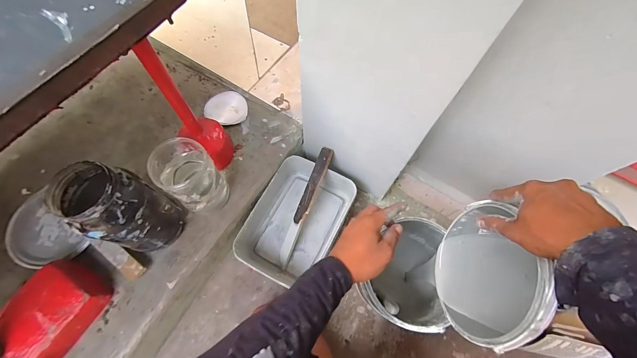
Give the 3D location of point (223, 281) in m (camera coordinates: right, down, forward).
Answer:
(-0.223, 0.241, 0.650)

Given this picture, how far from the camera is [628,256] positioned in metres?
0.218

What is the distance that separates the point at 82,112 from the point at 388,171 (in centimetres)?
76.8

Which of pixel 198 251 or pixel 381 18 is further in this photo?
pixel 198 251

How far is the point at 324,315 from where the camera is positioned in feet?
1.042

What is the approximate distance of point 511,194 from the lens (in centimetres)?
33.6

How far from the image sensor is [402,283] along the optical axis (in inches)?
24.14

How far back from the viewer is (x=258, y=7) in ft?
2.774

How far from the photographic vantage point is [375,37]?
335 millimetres

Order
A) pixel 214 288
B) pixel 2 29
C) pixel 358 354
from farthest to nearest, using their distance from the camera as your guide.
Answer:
pixel 214 288, pixel 358 354, pixel 2 29

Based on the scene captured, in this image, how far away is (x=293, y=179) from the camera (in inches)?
28.85

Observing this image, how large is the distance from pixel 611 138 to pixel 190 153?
645 millimetres

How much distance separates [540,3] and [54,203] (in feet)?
2.160

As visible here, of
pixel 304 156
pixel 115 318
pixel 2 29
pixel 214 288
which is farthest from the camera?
pixel 304 156

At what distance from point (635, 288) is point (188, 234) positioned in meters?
0.627

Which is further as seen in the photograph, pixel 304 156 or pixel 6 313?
pixel 304 156

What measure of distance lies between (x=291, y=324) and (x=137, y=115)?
2.188 feet

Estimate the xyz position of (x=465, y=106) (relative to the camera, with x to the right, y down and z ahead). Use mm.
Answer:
(229, -113, 428)

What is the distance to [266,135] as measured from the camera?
2.228 ft

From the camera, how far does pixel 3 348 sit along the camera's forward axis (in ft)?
1.417

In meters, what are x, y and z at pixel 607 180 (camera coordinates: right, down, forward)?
(0.633, 0.004, 0.604)

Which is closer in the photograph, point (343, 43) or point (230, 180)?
point (343, 43)

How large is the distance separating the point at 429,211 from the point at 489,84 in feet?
1.260
